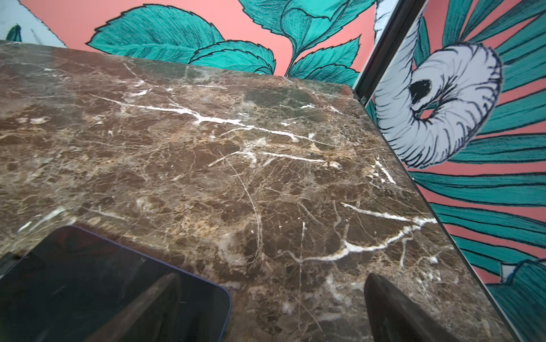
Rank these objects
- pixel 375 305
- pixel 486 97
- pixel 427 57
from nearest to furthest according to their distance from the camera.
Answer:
1. pixel 375 305
2. pixel 486 97
3. pixel 427 57

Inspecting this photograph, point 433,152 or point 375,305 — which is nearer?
point 375,305

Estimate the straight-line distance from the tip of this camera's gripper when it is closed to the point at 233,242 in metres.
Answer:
0.082

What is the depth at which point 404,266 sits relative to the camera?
0.185 m

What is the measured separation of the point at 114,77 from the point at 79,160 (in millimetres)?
158

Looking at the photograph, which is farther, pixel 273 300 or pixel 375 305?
pixel 273 300

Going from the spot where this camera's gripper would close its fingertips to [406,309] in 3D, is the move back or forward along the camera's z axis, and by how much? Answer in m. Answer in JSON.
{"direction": "back", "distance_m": 0.026}

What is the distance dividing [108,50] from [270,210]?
1.375 feet

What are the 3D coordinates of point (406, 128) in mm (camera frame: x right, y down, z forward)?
(254, -82, 355)

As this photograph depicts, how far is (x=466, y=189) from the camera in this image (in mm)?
258

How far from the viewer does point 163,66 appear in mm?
325

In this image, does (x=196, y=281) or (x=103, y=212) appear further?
(x=103, y=212)

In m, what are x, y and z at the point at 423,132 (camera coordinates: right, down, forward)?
(0.258, -0.067, 0.321)

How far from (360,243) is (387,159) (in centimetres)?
14.8

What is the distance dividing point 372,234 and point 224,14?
1.303 feet

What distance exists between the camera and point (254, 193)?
0.674 ft

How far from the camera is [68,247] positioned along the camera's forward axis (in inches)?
5.53

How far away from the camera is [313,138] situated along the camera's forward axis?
0.279m

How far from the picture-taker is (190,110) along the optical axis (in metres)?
0.271

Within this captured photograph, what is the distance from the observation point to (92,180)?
182mm

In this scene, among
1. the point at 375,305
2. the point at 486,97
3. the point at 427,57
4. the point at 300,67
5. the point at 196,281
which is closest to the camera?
the point at 375,305

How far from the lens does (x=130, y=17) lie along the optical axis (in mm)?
323

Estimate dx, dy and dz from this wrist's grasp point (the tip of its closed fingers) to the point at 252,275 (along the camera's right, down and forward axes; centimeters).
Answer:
(-1.6, 2.6, 6.2)

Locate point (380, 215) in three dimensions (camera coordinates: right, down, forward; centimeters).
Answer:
(12.6, 4.2, 21.7)

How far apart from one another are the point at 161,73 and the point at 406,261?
1.344 feet

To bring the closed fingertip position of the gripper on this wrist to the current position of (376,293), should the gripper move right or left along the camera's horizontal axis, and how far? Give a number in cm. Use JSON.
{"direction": "right", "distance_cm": 4.7}

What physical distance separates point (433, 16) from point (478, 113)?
0.182m
